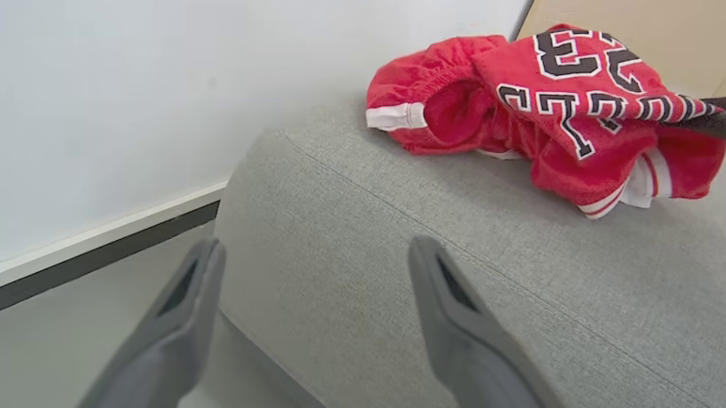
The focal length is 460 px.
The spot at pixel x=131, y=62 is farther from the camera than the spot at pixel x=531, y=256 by 0.160m.
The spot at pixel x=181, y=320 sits 0.078m from the camera.
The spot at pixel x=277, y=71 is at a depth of 0.742m.
